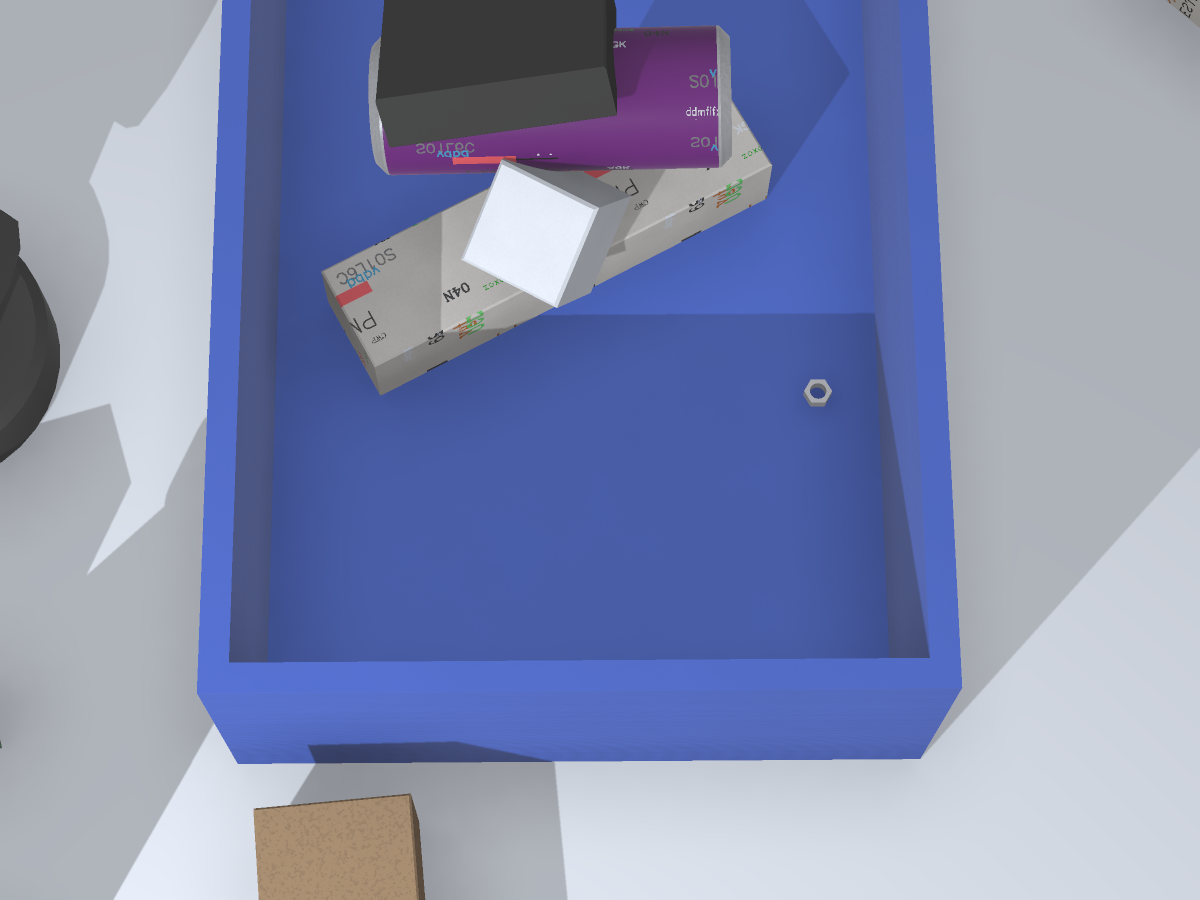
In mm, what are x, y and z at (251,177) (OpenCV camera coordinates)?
(-128, -100, 1016)

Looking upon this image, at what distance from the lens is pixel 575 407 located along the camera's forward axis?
109.3 cm

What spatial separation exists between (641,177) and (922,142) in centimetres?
13.1

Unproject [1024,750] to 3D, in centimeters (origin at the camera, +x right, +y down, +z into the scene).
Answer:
(16.2, 11.5, 105.5)

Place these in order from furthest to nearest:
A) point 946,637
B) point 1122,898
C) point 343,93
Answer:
point 343,93 > point 1122,898 > point 946,637

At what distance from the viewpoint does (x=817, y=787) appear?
1050 millimetres

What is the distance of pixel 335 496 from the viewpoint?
3.546 ft

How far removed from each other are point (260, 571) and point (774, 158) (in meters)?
0.273

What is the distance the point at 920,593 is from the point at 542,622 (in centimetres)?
16.8

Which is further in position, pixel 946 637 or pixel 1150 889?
pixel 1150 889

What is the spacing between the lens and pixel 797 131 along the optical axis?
3.709 ft

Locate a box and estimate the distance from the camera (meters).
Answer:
[493,66], 1.000 meters

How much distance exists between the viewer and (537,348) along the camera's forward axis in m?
1.100

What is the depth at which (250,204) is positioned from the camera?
39.84 inches

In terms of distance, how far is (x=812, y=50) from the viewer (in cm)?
114.2

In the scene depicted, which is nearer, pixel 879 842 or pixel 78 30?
pixel 879 842

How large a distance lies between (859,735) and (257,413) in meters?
0.253

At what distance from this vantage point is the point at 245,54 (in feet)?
3.315
